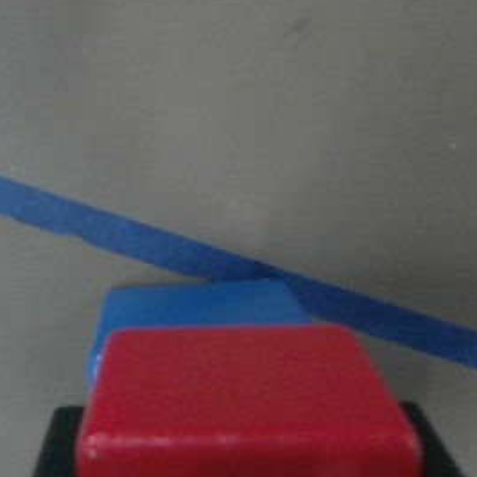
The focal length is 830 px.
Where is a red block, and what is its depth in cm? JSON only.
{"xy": [246, 452], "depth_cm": 12.0}
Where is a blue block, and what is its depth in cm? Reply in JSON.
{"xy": [242, 302], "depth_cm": 20.3}
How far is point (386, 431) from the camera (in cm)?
12.2
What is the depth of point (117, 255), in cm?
21.8
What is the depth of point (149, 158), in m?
0.216
